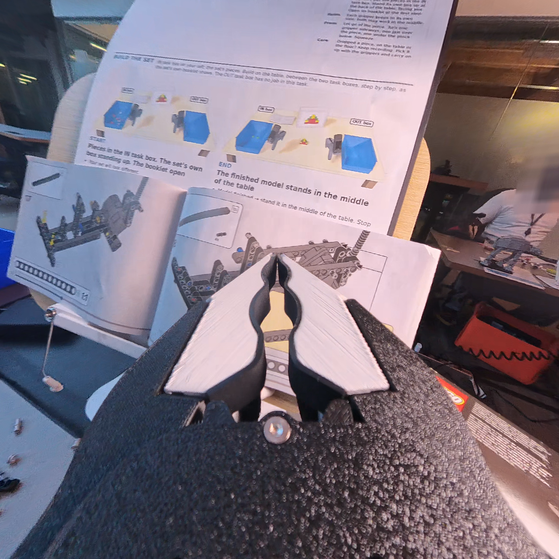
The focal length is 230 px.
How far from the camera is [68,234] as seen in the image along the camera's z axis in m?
0.213

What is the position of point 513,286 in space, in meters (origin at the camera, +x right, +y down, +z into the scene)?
(1.171, 0.036, 1.174)

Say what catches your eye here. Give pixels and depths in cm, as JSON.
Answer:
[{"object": "printed sheet", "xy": [257, 106], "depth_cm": 18.4}, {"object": "open instruction booklet", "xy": [100, 242], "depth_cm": 19.6}]

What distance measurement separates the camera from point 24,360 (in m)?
0.338

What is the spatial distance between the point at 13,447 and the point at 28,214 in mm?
248

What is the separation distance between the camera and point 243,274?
0.373 ft

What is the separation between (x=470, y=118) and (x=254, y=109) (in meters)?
3.612

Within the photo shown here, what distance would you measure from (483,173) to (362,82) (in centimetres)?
352.9

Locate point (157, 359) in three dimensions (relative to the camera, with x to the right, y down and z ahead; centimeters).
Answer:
(-3.7, 2.5, 7.2)

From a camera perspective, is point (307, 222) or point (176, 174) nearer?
point (307, 222)

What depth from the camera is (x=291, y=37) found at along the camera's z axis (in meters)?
0.188

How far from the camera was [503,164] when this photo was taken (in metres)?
2.579

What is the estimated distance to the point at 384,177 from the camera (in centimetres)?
16.2

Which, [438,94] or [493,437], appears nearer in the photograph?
[493,437]

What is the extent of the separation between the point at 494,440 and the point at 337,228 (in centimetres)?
21.1

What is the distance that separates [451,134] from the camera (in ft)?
8.817

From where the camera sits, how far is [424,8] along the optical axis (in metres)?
0.175

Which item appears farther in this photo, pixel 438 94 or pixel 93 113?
pixel 438 94
